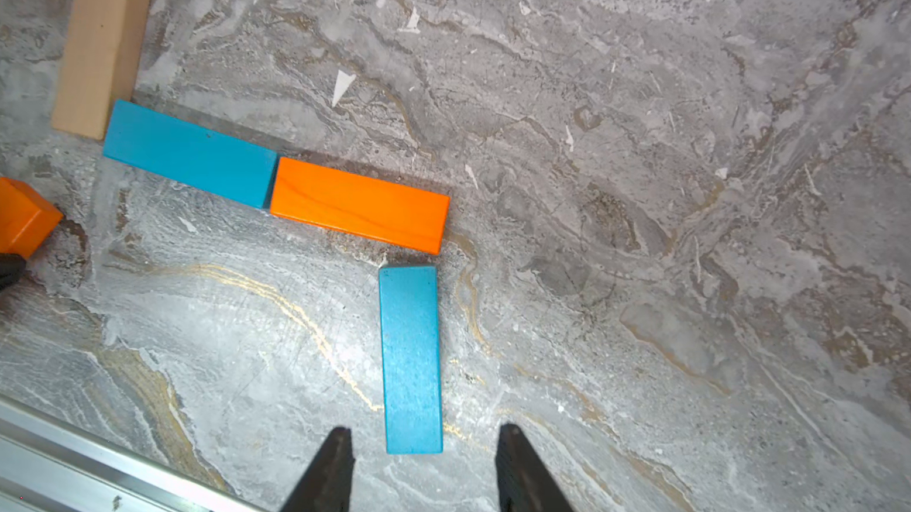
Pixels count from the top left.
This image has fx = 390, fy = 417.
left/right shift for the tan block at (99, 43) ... Left: 0.18 m
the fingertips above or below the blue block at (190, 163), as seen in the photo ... Below
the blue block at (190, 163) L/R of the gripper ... Left
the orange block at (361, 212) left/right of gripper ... Left
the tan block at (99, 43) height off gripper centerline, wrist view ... Up: 0.08 m
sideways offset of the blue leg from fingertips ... Left: 0.01 m
